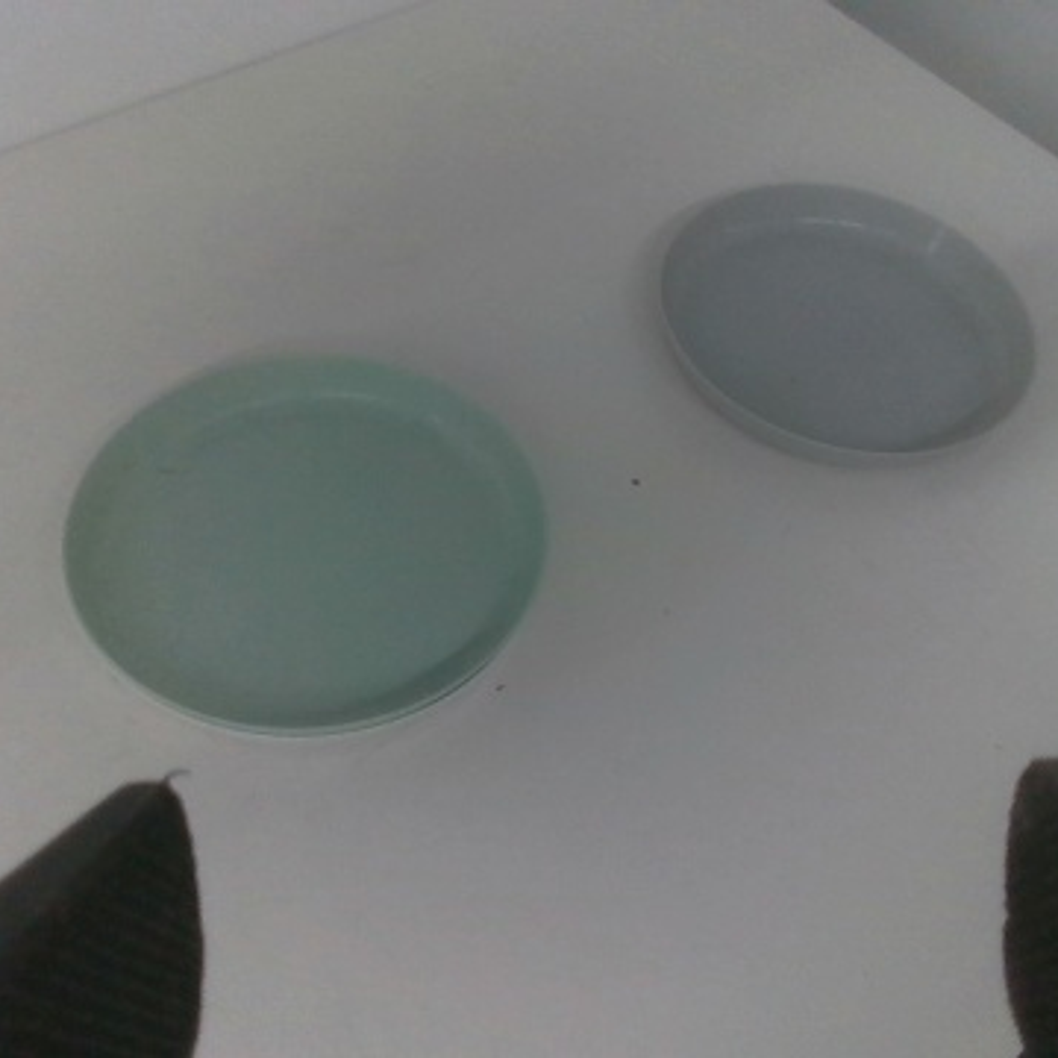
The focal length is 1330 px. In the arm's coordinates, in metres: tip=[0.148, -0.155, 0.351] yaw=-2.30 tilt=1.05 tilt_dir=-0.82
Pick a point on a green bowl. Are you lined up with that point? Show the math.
Green bowl: at (307, 536)
Spot straight below the gripper: below the picture
Offset right in the picture ≈ -0.061 m
Offset up in the picture ≈ 0.285 m
Picture right, in the arm's axes = (cos(yaw), sin(yaw)) = (cos(-2.30), sin(-2.30)) = (-0.666, -0.746)
Picture up, in the arm's axes = (-sin(yaw), cos(yaw)) = (0.746, -0.666)
Move = offset right × picture right + offset up × picture up = -0.061 × (-0.666, -0.746) + 0.285 × (0.746, -0.666) = (0.253, -0.144) m
New position = tip + move = (0.148, -0.155) + (0.253, -0.144) = (0.401, -0.299) m
Distance to move = √(0.253² + (-0.144)²) = 0.291 m
Lined up (within 0.02 m)? 0.291 ≥ 0.02, so no
